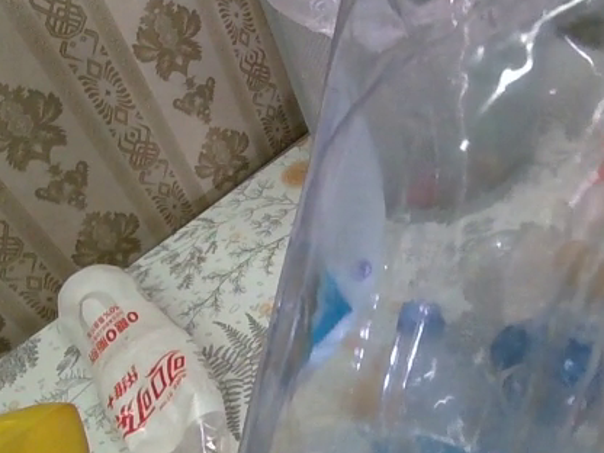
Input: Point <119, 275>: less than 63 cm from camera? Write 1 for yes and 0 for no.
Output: 1
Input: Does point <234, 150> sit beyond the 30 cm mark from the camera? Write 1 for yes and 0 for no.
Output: 1
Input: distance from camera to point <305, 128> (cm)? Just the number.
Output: 65.6
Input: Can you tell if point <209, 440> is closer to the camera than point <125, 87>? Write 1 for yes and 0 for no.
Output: 1
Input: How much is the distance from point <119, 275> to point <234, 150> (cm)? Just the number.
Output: 19.0
